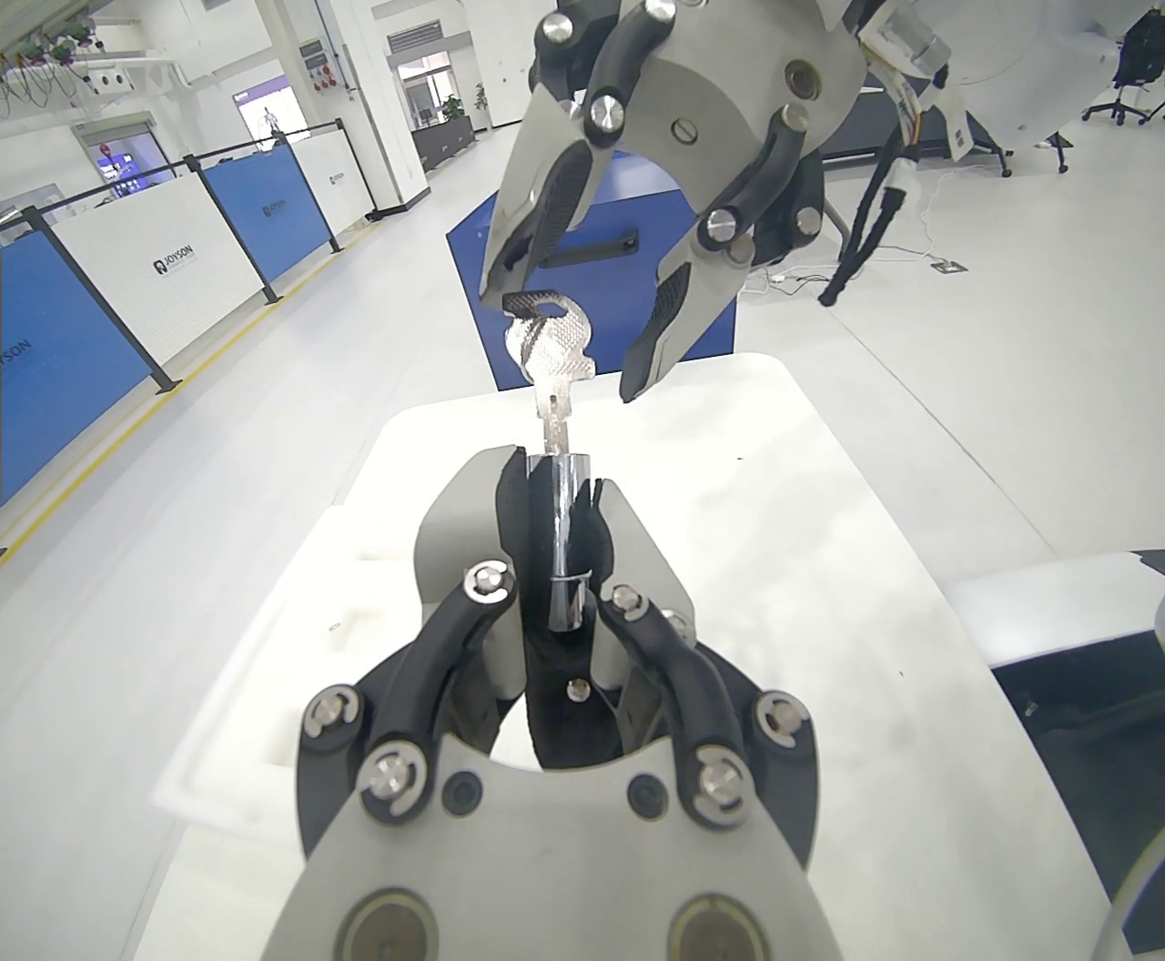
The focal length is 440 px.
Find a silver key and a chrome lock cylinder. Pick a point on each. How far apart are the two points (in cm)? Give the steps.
Silver key: pixel (552, 359), depth ~ 11.8 cm
Chrome lock cylinder: pixel (563, 547), depth ~ 11.2 cm
Difference across the image ~ 5.0 cm
Depth difference = 11.8 - 11.2 = 0.6 cm
Distance = sqrt(difference across the image**2 + depth difference**2) = sqrt(5.0**2 + 0.6**2) = 5.0 cm
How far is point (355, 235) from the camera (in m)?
5.031
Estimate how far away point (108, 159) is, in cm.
343.1
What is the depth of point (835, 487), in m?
0.424
